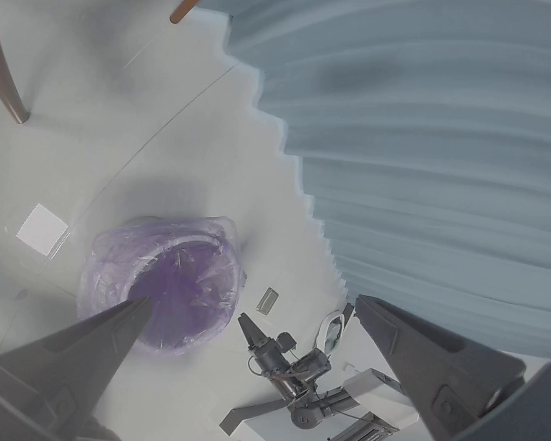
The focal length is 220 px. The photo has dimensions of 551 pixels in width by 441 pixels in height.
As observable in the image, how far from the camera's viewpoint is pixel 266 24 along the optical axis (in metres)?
0.393

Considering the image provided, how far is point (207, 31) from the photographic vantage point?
1.480ft

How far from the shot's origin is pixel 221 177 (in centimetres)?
63.0

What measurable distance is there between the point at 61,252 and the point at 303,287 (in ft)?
3.823

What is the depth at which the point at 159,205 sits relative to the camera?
1.625 ft

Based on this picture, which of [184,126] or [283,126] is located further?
[283,126]

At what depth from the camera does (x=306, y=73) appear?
52.7 centimetres

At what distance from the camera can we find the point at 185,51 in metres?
0.427

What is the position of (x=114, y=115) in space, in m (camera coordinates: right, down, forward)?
(-0.344, -0.220, 0.353)

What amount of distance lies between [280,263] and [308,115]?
641 millimetres

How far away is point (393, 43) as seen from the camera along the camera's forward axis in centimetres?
36.3

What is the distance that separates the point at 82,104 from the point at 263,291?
915 millimetres

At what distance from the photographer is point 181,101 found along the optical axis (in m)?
0.465

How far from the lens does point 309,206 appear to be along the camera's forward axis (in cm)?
108.8

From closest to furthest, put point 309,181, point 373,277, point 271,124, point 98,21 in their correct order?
point 98,21 → point 271,124 → point 309,181 → point 373,277

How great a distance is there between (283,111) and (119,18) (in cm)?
52.2

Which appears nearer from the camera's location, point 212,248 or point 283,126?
point 212,248

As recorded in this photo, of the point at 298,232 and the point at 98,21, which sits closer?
the point at 98,21

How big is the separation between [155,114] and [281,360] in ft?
2.061

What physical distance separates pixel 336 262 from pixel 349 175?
83.6 cm

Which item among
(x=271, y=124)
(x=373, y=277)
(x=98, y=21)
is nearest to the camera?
(x=98, y=21)

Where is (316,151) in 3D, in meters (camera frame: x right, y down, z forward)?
(0.142, -0.232, 0.709)

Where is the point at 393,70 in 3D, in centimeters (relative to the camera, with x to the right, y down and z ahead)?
(28.4, -33.2, 39.6)
